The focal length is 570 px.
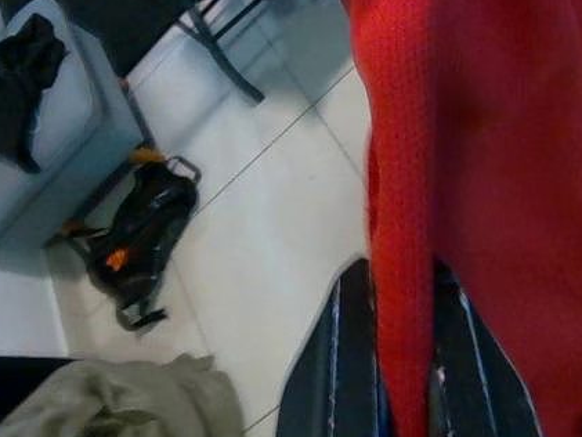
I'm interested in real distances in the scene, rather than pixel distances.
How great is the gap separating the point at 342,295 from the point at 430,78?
0.114 ft

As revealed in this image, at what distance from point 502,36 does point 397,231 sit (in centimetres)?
6.0

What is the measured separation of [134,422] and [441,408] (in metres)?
1.07

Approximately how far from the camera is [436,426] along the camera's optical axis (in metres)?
0.07

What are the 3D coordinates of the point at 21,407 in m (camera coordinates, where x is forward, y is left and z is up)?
(1.053, 0.475, -0.334)

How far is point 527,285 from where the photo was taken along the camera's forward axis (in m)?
0.11

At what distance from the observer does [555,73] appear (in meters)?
0.12

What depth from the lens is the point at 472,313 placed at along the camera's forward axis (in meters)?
0.08

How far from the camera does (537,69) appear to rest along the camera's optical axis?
116 mm

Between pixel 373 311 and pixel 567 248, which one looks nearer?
pixel 373 311

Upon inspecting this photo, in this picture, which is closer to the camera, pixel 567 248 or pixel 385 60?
pixel 385 60

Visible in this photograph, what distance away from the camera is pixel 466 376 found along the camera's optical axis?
0.07 m

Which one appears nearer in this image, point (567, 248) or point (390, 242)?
point (390, 242)

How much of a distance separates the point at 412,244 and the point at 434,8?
38mm

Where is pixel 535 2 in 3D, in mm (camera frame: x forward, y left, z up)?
(113, -52, 46)

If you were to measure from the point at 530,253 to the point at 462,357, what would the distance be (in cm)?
5.5

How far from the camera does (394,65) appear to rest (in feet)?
0.26

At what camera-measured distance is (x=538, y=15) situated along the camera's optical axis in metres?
0.11

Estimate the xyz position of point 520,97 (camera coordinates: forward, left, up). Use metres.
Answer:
(0.114, -0.049, 0.026)

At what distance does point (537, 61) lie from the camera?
0.380ft
